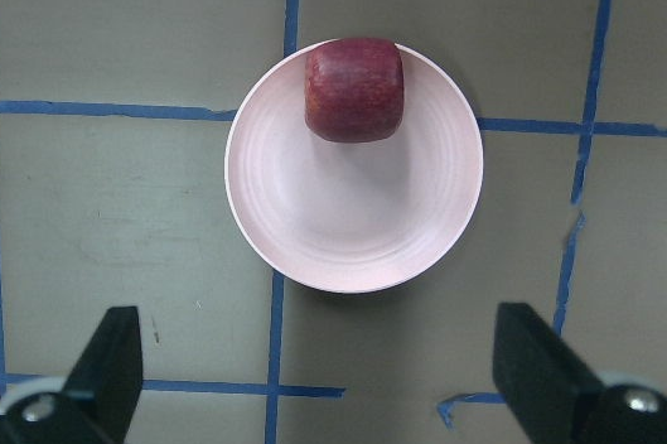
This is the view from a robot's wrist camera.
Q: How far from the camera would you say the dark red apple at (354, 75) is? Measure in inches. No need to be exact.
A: 15in
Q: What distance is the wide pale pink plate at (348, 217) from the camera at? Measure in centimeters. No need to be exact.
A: 48cm
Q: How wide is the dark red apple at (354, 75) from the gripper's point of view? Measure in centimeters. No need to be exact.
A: 6cm
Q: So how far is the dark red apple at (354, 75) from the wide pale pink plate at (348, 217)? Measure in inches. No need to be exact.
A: 5in
